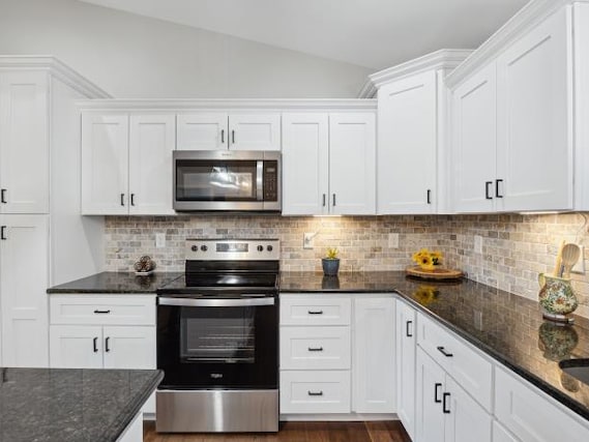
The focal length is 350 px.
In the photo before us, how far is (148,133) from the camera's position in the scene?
8.52 feet

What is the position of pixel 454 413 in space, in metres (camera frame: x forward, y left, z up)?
(1.48, -0.67, -0.80)

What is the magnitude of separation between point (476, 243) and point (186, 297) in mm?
1975

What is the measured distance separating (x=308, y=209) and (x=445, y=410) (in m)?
1.51

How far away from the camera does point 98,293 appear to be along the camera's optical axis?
88.3 inches

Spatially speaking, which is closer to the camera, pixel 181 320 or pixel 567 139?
pixel 567 139

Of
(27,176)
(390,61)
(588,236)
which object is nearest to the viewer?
(588,236)

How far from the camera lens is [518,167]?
5.00 ft

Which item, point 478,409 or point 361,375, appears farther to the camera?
point 361,375

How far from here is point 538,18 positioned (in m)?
1.36

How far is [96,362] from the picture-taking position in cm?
225

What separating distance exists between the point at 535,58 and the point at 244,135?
5.90 ft

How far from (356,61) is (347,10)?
21.8 inches

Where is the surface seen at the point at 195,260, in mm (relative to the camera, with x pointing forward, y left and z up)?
(2786, 789, -312)

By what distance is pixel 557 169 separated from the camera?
4.16 ft

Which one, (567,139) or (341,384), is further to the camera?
(341,384)

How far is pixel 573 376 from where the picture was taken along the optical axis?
1.04 meters

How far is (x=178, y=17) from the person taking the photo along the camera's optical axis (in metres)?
2.85

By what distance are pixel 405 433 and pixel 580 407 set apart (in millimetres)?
1741

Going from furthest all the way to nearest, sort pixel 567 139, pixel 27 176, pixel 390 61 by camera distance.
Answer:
pixel 390 61 → pixel 27 176 → pixel 567 139

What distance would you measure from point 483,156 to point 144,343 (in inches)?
89.2

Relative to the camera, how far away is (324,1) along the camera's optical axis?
236 centimetres

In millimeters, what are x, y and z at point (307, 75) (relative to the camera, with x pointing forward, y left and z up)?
(2961, -112, 1225)
